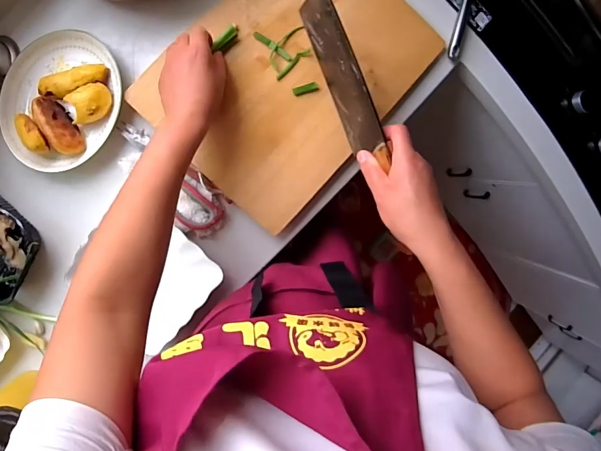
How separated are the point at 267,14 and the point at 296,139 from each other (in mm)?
177

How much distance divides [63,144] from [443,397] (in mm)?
516

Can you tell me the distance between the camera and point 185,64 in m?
0.416

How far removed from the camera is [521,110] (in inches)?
23.02

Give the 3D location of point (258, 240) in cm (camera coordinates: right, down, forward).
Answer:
(-5.8, 2.1, 55.1)

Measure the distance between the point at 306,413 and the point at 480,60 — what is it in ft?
1.868

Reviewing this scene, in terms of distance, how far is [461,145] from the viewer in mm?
853

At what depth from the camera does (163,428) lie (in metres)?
0.229

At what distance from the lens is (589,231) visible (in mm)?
643

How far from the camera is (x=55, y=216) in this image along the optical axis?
51.0cm

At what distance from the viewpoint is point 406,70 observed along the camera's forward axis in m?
0.522

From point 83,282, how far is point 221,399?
153 mm

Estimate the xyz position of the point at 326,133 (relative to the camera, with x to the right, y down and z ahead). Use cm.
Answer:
(3.5, -12.0, 52.1)

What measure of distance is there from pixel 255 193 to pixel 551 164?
52.1 centimetres

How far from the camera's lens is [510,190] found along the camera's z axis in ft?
2.662

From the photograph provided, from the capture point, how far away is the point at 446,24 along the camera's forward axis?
53.4cm

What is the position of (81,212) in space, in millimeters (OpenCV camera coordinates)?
(-310, -14, 513)
